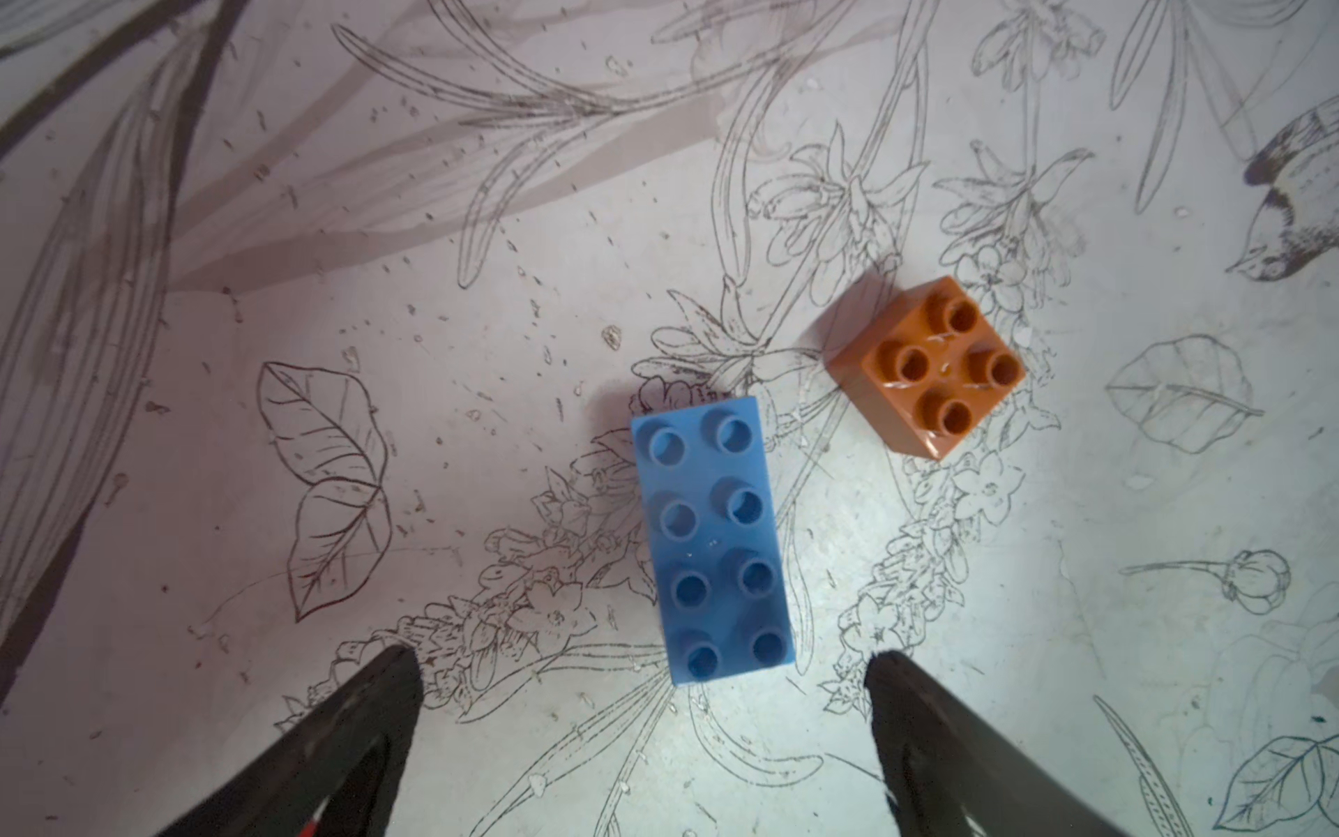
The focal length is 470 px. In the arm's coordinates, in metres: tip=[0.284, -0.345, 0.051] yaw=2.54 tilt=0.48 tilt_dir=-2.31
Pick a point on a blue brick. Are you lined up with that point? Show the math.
Blue brick: at (699, 446)
Going straight down, the gripper lands at: (639, 601)
Error right in the picture ≈ 0.014 m
Error up in the picture ≈ 0.042 m
Picture right, in the arm's axes = (cos(yaw), sin(yaw)) = (cos(2.54), sin(2.54)) = (-0.824, 0.566)
Picture up, in the arm's axes = (-sin(yaw), cos(yaw)) = (-0.566, -0.824)
Move = error right × picture right + error up × picture up = 0.014 × (-0.824, 0.566) + 0.042 × (-0.566, -0.824) = (-0.035, -0.027) m
New position = tip + move = (0.284, -0.345) + (-0.035, -0.027) = (0.249, -0.372) m
Distance to move = √((-0.035)² + (-0.027)²) = 0.044 m
Lined up (within 0.02 m)? 0.044 ≥ 0.02, so no
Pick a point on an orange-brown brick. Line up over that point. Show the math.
Orange-brown brick: at (927, 370)
Going straight down, the gripper lands at: (639, 601)
Error right in the picture ≈ 0.069 m
Error up in the picture ≈ 0.060 m
Picture right, in the arm's axes = (cos(yaw), sin(yaw)) = (cos(2.54), sin(2.54)) = (-0.824, 0.566)
Picture up, in the arm's axes = (-sin(yaw), cos(yaw)) = (-0.566, -0.824)
Move = error right × picture right + error up × picture up = 0.069 × (-0.824, 0.566) + 0.060 × (-0.566, -0.824) = (-0.091, -0.010) m
New position = tip + move = (0.284, -0.345) + (-0.091, -0.010) = (0.193, -0.355) m
Distance to move = √((-0.091)² + (-0.010)²) = 0.092 m
Lined up already (within 0.02 m)? 0.092 ≥ 0.02, so no
